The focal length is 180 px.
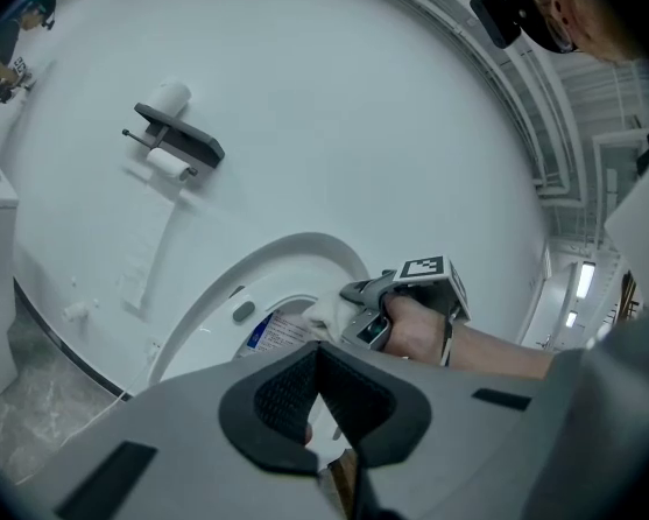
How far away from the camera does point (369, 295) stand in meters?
0.213

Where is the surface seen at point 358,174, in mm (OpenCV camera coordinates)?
(102, -256, 491)

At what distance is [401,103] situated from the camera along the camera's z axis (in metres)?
0.492

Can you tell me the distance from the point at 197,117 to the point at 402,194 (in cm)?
67.0

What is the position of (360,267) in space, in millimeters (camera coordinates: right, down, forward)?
(78, 16, 374)

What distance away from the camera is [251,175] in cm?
41.3

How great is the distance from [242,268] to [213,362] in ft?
0.502

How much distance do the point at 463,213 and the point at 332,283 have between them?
693 millimetres

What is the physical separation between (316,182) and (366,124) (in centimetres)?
26.9

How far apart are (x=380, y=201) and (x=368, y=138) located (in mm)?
206

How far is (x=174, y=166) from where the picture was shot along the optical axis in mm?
281

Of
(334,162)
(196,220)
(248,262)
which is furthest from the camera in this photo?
(334,162)

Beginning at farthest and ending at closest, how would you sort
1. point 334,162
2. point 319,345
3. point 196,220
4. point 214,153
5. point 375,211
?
point 375,211 > point 334,162 > point 196,220 > point 214,153 > point 319,345

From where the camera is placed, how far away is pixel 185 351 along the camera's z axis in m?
0.197

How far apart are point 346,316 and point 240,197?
1.268ft

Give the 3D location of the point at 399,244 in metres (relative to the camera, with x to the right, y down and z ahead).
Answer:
(0.250, -0.052, 0.567)

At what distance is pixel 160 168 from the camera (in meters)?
0.274

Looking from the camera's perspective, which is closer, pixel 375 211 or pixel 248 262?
pixel 248 262

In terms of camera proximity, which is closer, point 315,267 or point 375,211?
point 315,267

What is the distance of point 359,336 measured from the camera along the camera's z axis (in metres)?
0.188

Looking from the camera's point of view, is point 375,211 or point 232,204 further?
point 375,211

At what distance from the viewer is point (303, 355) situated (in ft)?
0.297

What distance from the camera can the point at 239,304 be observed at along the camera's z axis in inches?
9.73
